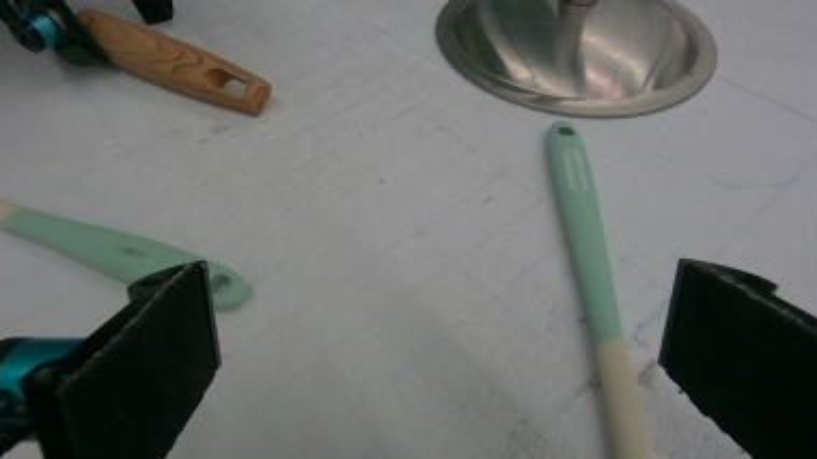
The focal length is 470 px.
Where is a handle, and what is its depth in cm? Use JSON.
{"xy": [167, 61], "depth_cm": 22.4}
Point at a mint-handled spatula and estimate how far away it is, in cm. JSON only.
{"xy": [119, 253], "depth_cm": 16.6}
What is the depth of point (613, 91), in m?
0.219
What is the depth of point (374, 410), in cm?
13.8
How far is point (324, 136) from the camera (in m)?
0.212
